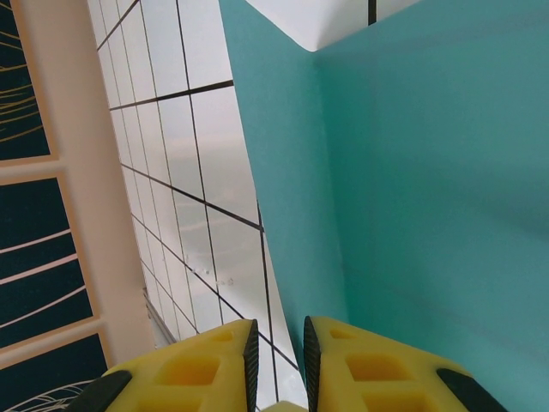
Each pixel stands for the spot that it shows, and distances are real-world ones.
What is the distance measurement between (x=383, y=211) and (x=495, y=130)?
0.180 ft

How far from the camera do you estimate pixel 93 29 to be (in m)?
0.601

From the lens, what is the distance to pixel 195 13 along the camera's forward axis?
0.250 m

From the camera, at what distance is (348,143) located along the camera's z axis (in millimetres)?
154

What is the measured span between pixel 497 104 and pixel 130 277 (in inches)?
30.56

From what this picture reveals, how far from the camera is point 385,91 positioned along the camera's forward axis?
5.18 inches

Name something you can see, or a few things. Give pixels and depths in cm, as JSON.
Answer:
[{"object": "sheet", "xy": [429, 214], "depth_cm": 12.8}]

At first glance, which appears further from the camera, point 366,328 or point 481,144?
point 366,328

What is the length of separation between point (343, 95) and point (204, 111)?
0.156 metres

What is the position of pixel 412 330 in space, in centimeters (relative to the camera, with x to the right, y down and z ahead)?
(6.1, 5.3, 14.9)

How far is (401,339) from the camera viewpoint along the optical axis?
156 millimetres

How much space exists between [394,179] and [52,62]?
2.239 ft

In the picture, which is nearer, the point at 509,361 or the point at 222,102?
the point at 509,361

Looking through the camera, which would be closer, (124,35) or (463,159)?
(463,159)

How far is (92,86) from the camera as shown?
63.2 centimetres

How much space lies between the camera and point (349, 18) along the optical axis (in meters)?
0.138

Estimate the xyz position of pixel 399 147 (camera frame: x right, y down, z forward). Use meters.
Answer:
(0.049, -0.025, 0.133)

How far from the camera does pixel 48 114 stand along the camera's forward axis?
0.609 m
